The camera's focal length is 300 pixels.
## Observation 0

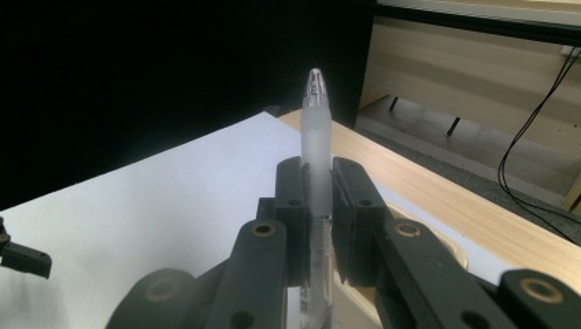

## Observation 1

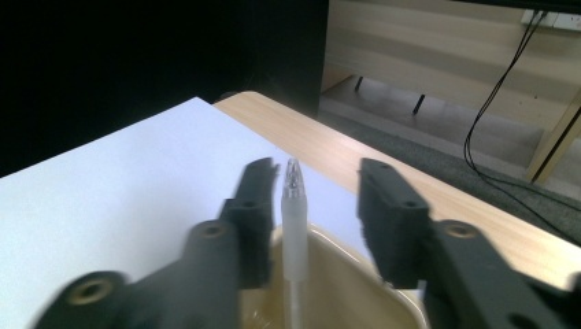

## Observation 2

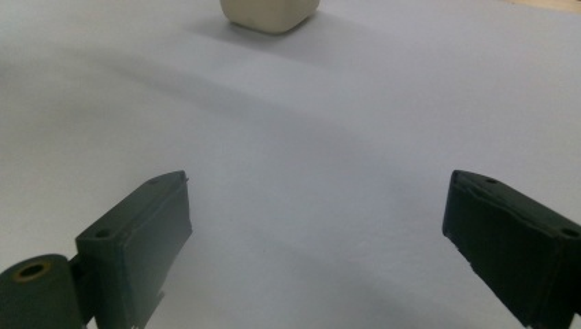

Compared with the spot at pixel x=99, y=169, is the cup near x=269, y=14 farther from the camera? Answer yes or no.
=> yes
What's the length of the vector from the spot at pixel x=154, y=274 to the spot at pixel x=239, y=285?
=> 0.068 metres
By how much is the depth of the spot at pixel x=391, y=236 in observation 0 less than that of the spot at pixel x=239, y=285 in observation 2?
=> 0.069 metres
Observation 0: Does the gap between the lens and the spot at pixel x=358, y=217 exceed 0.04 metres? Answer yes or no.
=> yes
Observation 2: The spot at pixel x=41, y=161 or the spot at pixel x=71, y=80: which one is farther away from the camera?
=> the spot at pixel x=71, y=80
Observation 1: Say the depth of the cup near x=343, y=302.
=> 0.147 metres
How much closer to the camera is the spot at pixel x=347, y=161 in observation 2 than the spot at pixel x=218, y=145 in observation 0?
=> 0.321 metres
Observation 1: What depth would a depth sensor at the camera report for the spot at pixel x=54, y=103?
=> 0.720 metres
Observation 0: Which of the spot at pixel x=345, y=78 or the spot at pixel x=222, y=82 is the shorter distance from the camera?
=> the spot at pixel x=222, y=82
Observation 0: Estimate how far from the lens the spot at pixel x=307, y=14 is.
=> 1.017 metres
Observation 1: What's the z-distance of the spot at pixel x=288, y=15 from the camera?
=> 1.068 metres
